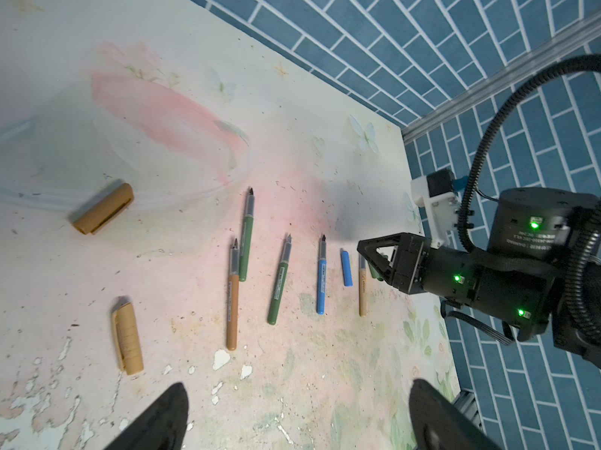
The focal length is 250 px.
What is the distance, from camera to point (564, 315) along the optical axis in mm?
211

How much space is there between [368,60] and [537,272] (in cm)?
46.9

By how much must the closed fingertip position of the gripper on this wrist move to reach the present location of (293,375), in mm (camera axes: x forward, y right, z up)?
(228, -8, -130)

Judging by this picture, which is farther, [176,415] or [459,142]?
[459,142]

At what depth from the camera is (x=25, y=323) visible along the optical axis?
0.182m

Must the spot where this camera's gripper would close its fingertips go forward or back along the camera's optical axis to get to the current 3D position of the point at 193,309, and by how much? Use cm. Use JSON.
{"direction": "forward", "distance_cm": 17.0}

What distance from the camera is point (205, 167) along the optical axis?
1.036 feet

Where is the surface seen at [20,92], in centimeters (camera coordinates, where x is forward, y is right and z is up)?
(22.1, -23.9, 10.6)

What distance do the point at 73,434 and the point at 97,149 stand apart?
0.228m

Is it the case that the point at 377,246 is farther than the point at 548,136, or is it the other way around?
the point at 548,136

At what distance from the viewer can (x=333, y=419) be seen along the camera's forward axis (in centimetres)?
34.3

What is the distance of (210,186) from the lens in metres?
0.315

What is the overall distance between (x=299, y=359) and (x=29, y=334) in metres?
0.270

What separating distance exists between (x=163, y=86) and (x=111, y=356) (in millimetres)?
277

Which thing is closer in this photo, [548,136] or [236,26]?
[236,26]

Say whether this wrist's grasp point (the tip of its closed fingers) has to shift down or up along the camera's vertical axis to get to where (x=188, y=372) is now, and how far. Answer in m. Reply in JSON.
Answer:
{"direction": "down", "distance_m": 0.082}

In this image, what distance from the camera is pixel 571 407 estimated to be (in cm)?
51.7

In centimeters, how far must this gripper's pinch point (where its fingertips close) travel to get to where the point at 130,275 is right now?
21.4

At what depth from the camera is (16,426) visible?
16.5 cm

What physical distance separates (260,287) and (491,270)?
10.03 inches

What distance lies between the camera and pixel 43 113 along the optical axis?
0.744 feet

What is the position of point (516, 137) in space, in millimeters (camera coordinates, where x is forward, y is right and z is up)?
(622, 516, 195)

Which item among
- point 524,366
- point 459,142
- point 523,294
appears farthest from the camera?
point 459,142

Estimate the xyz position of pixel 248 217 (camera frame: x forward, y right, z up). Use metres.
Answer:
(0.330, -0.068, 0.007)

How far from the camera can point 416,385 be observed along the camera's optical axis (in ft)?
0.282

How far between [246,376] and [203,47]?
1.341ft

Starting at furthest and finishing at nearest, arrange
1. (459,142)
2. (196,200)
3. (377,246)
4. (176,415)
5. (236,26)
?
(459,142) > (236,26) > (377,246) > (196,200) > (176,415)
